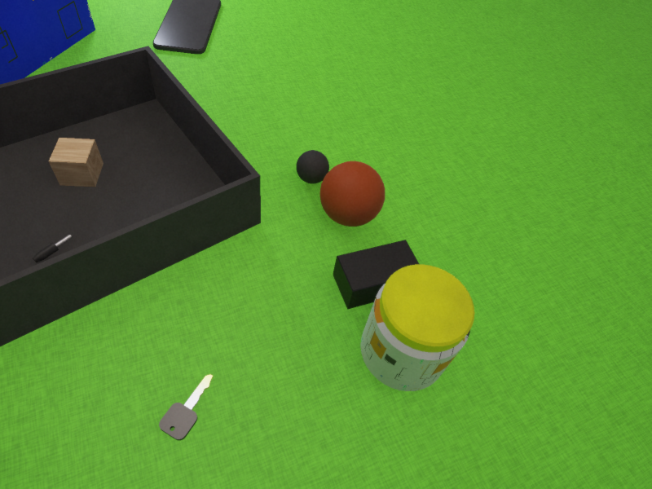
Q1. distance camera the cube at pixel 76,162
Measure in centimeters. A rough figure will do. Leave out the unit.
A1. 51

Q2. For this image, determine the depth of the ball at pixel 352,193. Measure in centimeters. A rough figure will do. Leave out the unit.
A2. 49

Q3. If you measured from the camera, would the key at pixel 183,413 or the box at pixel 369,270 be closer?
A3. key

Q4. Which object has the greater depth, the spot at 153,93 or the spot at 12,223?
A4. spot at 153,93

